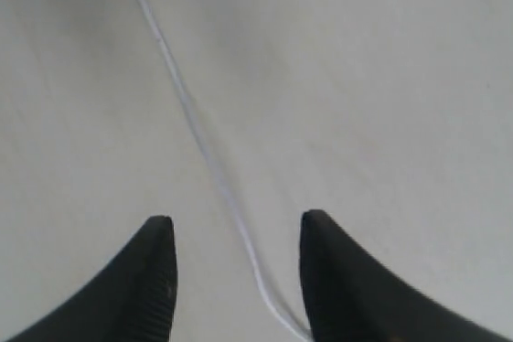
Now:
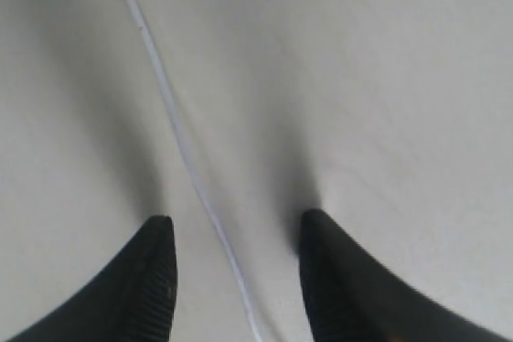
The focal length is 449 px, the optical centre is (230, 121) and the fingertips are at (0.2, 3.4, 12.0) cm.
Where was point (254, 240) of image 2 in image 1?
[258, 211]
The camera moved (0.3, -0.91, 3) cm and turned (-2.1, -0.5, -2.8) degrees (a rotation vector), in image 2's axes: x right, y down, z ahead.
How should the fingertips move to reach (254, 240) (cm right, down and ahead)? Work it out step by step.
Same point in image 1: (258, 211)
Lens distortion: small
Without the rotation = (258, 211) rotated by (2.1, 0.5, 2.8) degrees = (258, 195)
Disparity in y = 195 − 240 = -45 px
Pixels from centre = 195 − 121 = 74 px
Depth = (focal length × move down − pixels from centre × move ahead) ÷ disparity = (449 × (-0.91) − 74 × 3) ÷ (-45) = (-408.59 − 222) ÷ (-45) = -630.59 ÷ (-45) = 14.0 cm
Right of the camera = (x − centre x) × depth ÷ focal length = (254 − 230) × 14.0 ÷ 449 = 0.7 cm
Down from the camera = (y − centre y) × depth ÷ focal length = (240 − 121) × 14.0 ÷ 449 = 3.7 cm
From the fingertips = (right, down, depth) − fingertips = (0.7, 3.7, 14.0) − (0.2, 3.4, 12.0) = (0.5, 0.3, 2.0) cm
Between the fingers? no
